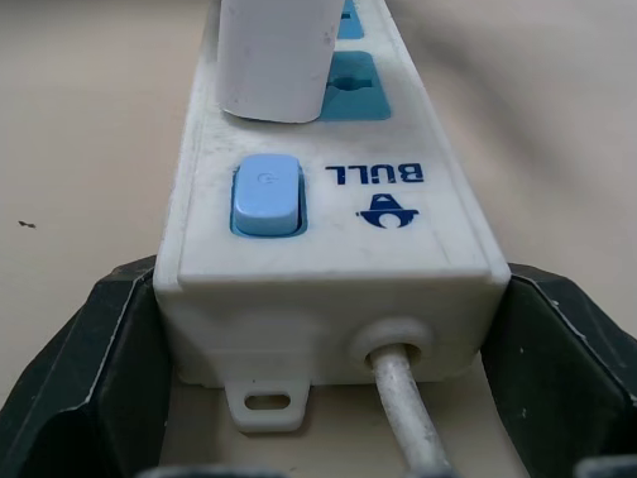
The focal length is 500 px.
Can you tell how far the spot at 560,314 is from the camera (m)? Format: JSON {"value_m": 0.072}
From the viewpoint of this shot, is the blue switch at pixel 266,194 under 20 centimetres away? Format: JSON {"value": true}
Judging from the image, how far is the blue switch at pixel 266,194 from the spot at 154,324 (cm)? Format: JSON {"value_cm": 2.8}
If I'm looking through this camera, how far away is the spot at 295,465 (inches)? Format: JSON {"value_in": 3.7}
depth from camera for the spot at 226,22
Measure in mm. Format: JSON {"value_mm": 93}
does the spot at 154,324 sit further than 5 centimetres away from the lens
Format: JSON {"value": true}
